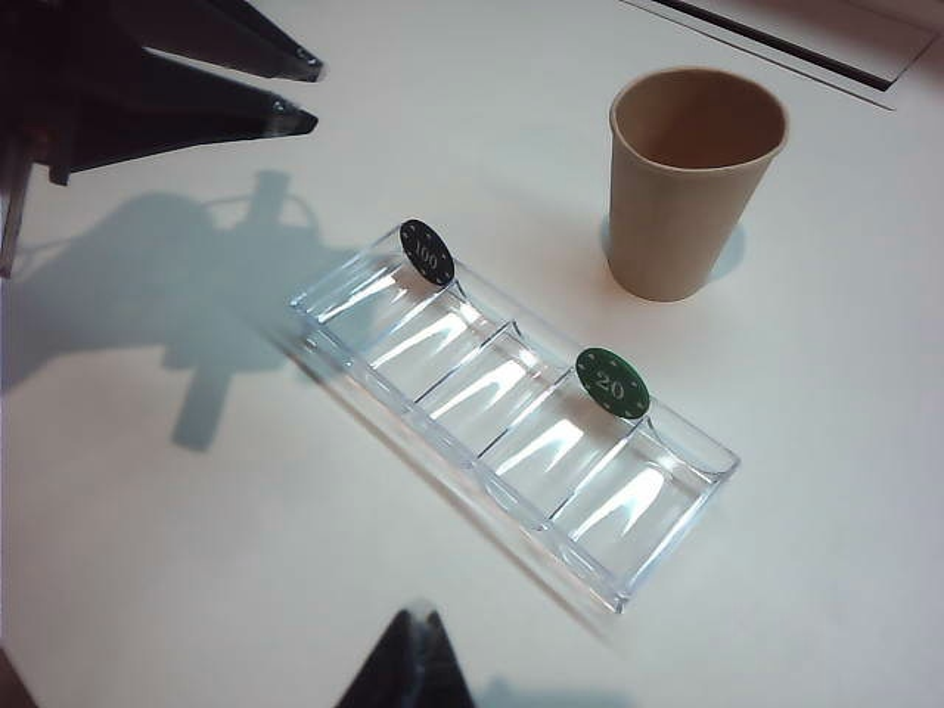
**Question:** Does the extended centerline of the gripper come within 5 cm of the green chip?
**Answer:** no

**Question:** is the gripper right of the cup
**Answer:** no

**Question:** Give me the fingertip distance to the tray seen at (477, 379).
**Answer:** 23.3 cm

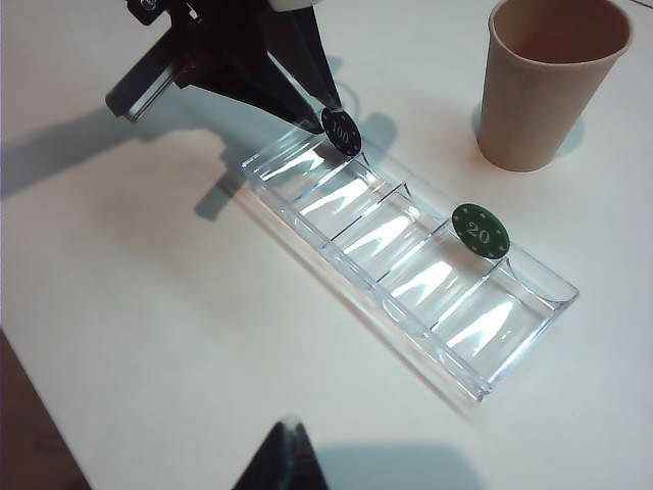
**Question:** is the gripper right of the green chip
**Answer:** no

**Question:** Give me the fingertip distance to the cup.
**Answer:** 29.0 cm

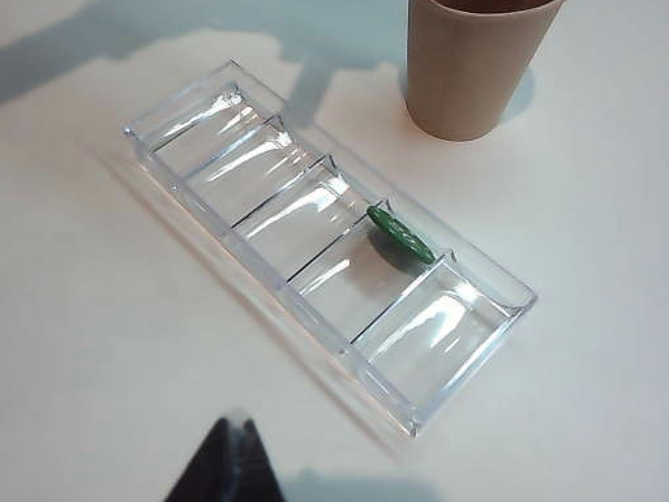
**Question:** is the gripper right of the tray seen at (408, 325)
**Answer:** no

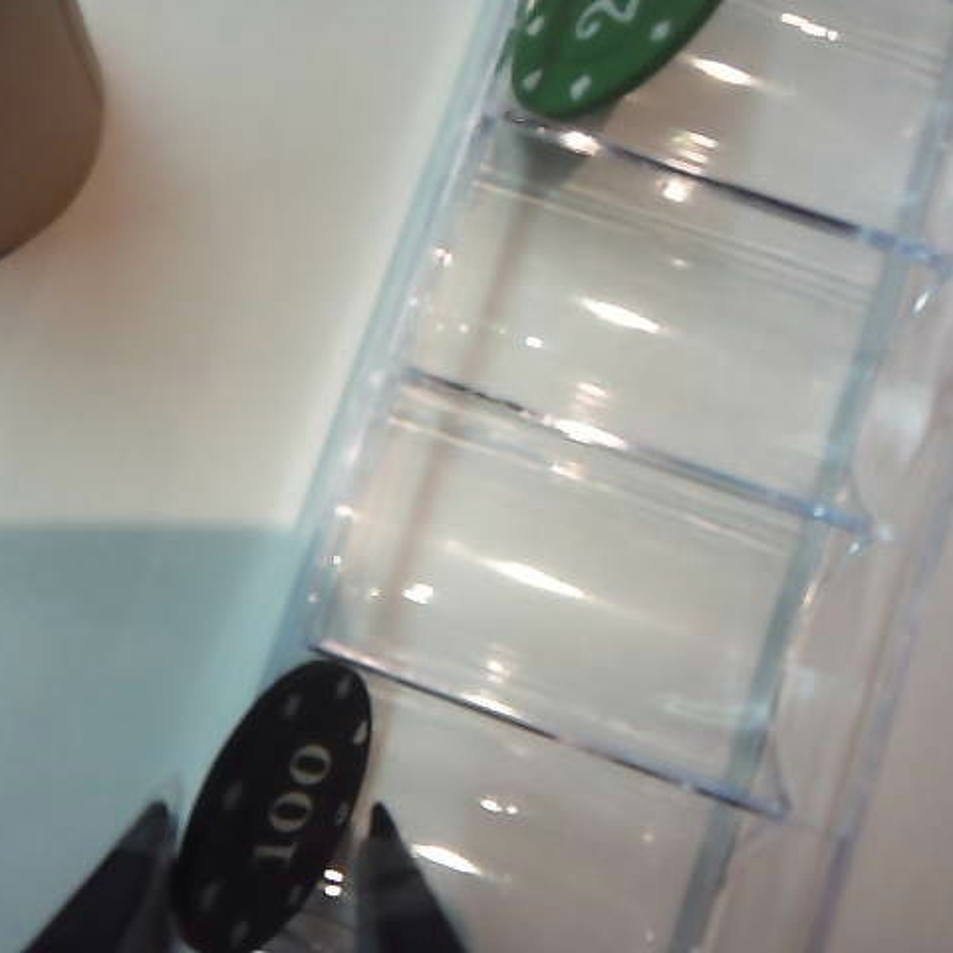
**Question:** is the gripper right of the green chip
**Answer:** no

